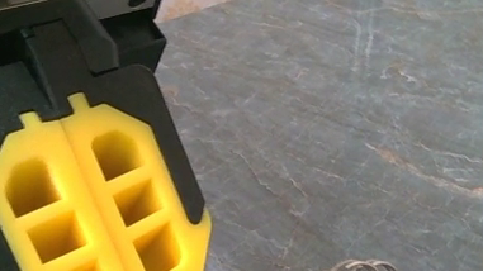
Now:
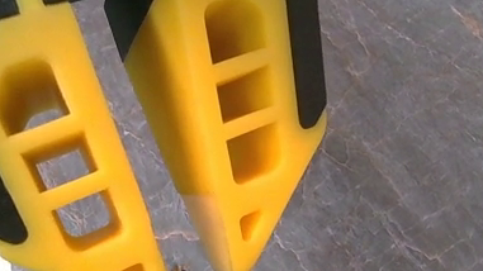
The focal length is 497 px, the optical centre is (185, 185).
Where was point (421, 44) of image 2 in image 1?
[349, 179]
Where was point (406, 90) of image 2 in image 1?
[346, 220]
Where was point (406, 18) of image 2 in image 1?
[330, 160]
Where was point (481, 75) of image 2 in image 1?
[407, 194]
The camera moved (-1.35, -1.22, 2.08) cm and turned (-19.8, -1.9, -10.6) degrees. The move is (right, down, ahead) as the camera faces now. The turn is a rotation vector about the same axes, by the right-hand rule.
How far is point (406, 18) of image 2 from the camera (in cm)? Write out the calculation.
Same point in image 1: (330, 160)
Lens distortion: small
With the camera's turn undone = (330, 160) rotated by (19.8, 1.9, 10.6) degrees = (378, 10)
Parallax in x = 378 − 406 = -28 px
Pixels from centre = 378 − 185 = 193 px
Depth = (focal length × move right − pixels from centre × move ahead) / parallax = (497 × (-1.35) − 193 × 2.08) / (-28) = (-670.95 − 401.44) / (-28) = -1072.39 / (-28) = 38.3 cm
